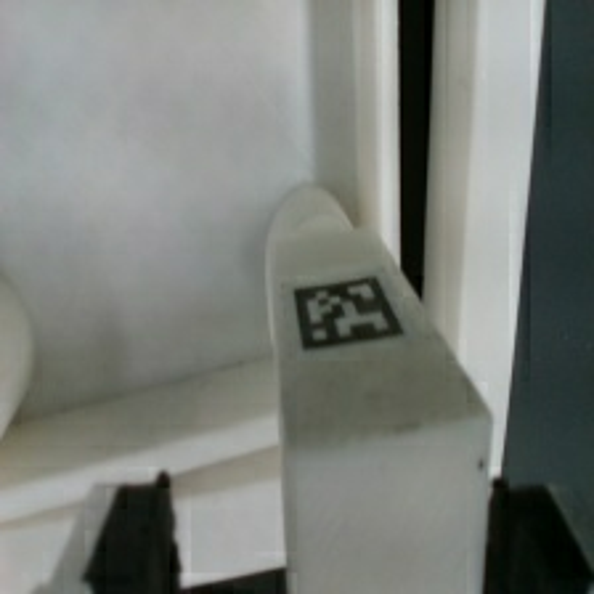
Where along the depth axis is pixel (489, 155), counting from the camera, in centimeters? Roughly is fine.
Roughly 13 cm from the viewpoint.
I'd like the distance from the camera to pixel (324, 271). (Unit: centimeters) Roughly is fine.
The depth is 10 cm.
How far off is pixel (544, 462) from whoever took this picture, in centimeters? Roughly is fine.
It's roughly 19 cm from the lens.
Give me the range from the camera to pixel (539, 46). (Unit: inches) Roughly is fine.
5 in, roughly.
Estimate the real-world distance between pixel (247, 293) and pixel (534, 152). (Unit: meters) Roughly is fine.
~0.11 m
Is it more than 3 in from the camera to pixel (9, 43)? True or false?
true
